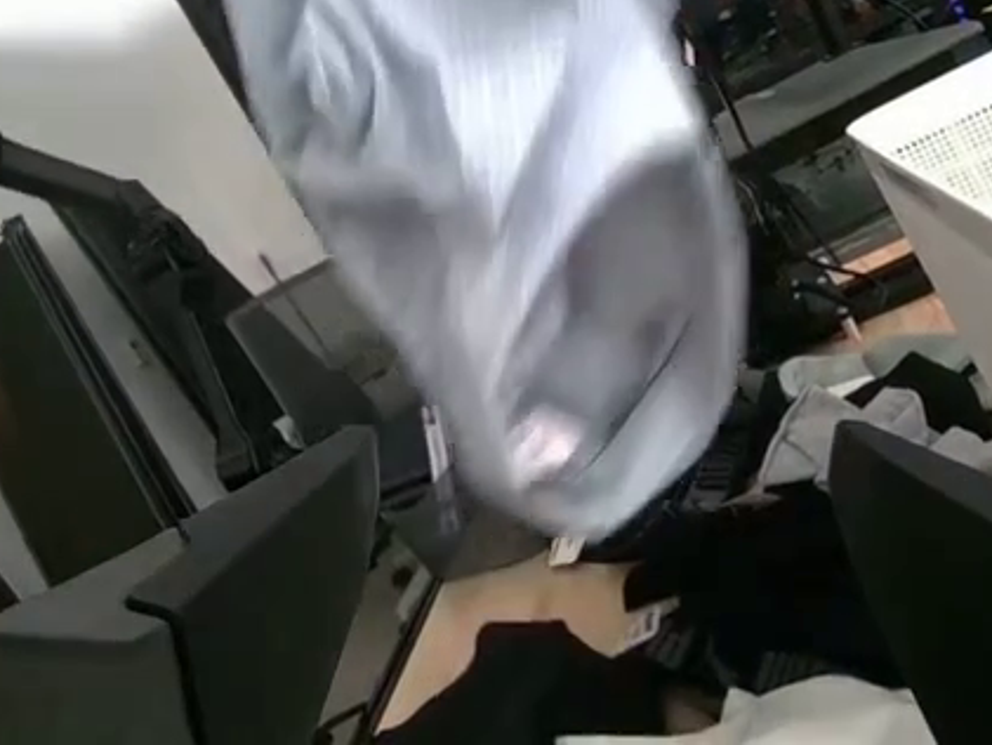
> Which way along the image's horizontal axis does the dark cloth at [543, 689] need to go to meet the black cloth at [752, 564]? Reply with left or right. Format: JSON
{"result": "right"}
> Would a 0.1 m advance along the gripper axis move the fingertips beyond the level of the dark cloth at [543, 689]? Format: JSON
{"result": false}
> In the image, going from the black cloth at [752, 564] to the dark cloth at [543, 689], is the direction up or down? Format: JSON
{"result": "down"}
